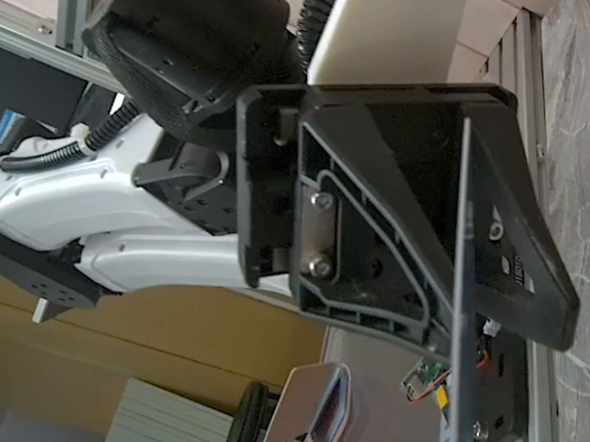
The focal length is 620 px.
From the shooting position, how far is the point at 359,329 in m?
0.181

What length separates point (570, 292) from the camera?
147mm

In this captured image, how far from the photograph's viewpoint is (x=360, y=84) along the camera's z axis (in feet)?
0.687

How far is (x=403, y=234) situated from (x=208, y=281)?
1.002ft

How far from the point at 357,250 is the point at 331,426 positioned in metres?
0.593

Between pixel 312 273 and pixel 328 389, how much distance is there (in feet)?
1.965

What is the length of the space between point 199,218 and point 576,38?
325 mm

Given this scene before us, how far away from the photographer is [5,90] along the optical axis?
36.57 inches

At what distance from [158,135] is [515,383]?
0.252 m

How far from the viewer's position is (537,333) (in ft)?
0.520

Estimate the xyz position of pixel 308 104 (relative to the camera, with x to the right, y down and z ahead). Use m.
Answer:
(0.005, -0.033, 0.186)

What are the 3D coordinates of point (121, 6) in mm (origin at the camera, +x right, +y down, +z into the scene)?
(-60, -75, 241)

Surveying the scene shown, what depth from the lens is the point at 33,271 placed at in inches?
18.83

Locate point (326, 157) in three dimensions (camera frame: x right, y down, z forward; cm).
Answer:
(1.1, -1.8, 18.7)

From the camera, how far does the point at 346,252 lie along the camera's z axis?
0.194 meters

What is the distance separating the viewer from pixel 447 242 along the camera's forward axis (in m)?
0.197

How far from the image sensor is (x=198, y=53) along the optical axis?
0.252 m
